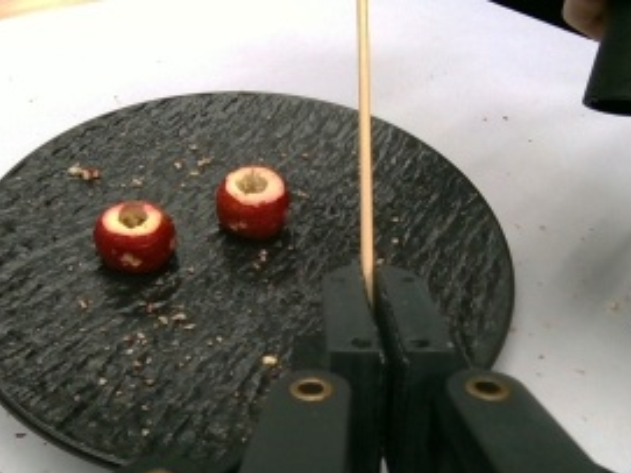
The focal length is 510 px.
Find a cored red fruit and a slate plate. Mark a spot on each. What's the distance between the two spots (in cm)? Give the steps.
Cored red fruit: at (133, 227), depth: about 19.7 cm
Slate plate: at (117, 355), depth: about 16.5 cm
Offset across the image: about 4.6 cm
Depth offset = 19.7 - 16.5 = 3.2 cm
Distance = sqrt(offset across the image^2 + depth offset^2) = sqrt(4.6^2 + 3.2^2) = 5.6 cm
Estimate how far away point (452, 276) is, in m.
0.200
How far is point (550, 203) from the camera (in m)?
0.267
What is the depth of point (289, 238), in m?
0.218
